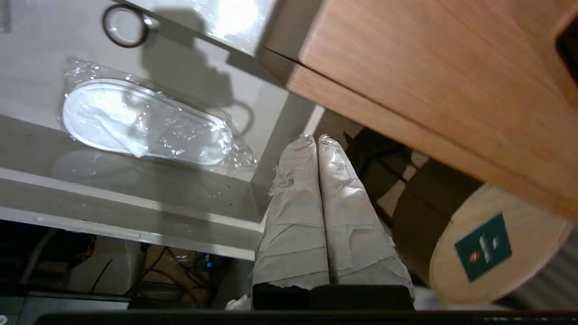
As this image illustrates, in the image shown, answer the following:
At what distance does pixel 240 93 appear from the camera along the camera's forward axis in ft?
1.771

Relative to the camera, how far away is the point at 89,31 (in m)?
0.438

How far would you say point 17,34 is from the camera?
41.9 centimetres

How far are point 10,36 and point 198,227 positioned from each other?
1.283ft

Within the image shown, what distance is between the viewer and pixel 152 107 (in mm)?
485

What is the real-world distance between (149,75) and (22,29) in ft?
0.569

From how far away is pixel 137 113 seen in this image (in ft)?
1.574

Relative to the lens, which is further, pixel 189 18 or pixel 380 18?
pixel 189 18

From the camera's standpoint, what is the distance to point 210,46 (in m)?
0.491

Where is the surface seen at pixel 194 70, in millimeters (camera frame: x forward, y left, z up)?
(501, 172, 161)

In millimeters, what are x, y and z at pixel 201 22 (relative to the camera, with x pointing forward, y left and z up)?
(303, 97, 148)

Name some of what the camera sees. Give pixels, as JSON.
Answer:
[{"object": "round wooden bin", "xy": [497, 244]}]

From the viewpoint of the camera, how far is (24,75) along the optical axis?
0.441 m

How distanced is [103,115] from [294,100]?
31.8 centimetres

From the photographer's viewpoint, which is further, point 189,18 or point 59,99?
point 59,99

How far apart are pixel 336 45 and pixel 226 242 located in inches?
13.74

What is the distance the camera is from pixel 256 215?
1.692 feet

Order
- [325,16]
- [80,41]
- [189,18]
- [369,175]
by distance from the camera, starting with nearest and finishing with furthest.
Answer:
1. [325,16]
2. [189,18]
3. [80,41]
4. [369,175]
